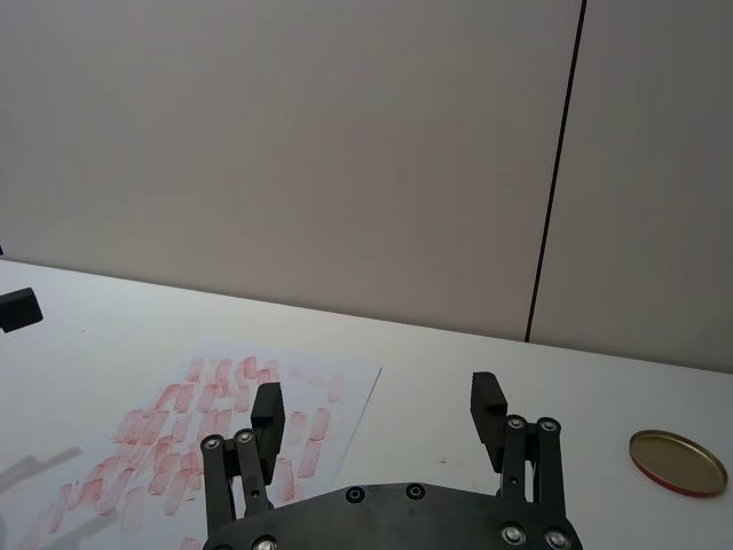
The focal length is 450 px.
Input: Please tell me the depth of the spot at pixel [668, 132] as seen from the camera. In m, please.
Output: 0.42 meters
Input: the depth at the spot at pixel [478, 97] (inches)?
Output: 18 inches
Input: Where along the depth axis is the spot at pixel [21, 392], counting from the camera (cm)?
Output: 44 centimeters
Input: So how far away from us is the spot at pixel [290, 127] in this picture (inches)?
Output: 21 inches
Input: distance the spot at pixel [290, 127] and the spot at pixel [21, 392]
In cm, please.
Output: 39 centimeters
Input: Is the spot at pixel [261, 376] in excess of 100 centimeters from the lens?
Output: no
